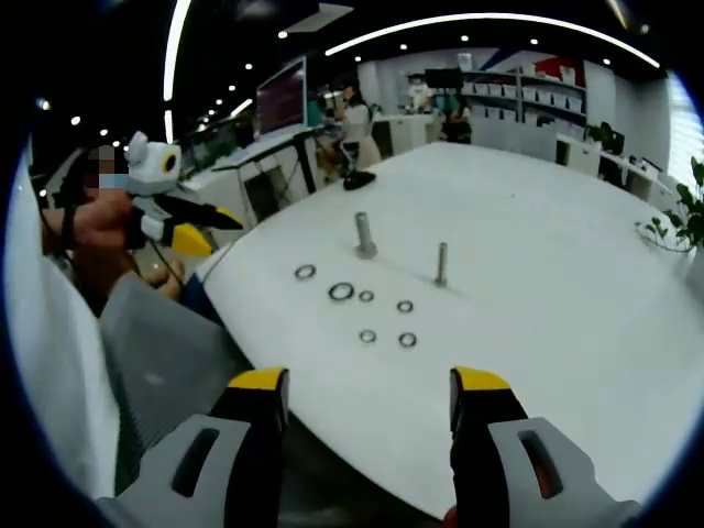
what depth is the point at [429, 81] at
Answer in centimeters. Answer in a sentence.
Seen from the camera, the point at [429, 81] lies at a depth of 224.7 cm.
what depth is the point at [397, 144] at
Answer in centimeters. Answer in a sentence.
Seen from the camera, the point at [397, 144] lies at a depth of 278.9 cm.
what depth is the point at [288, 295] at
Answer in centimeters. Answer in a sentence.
Seen from the camera, the point at [288, 295] lies at a depth of 31.9 cm.
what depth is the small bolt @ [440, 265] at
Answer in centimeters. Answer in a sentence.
Seen from the camera, the small bolt @ [440, 265] lies at a depth of 26.9 cm.
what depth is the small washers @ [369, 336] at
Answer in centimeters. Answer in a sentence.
Seen from the camera, the small washers @ [369, 336] lies at a depth of 24.6 cm.
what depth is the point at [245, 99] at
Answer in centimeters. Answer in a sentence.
Seen from the camera, the point at [245, 99] lies at a depth of 344.7 cm.
